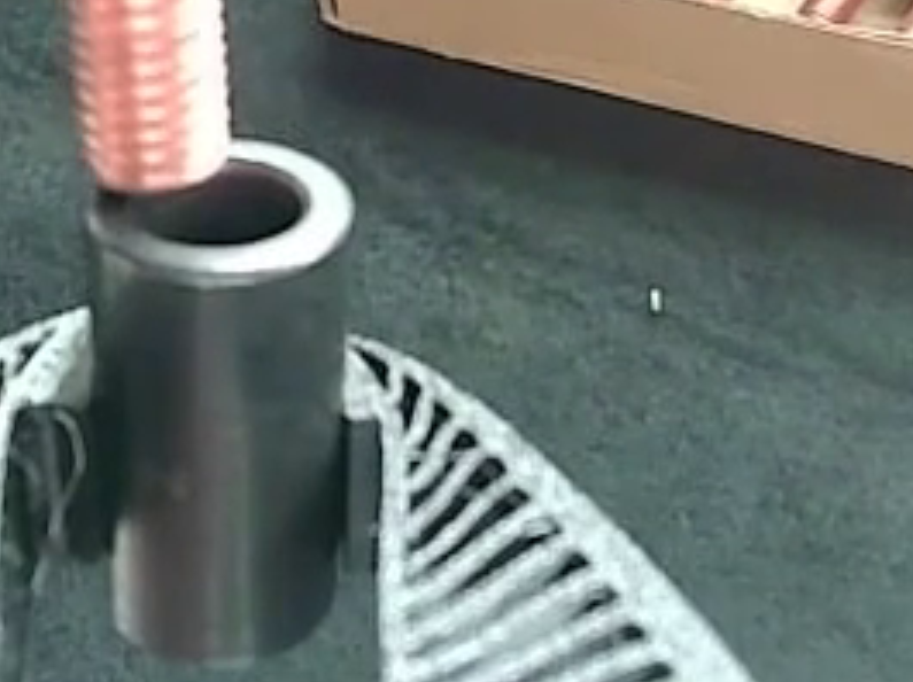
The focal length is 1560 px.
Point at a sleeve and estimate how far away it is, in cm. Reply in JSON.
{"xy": [229, 497], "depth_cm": 11.9}
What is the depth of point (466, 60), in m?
0.340
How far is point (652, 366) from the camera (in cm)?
29.8
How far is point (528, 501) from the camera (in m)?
0.108
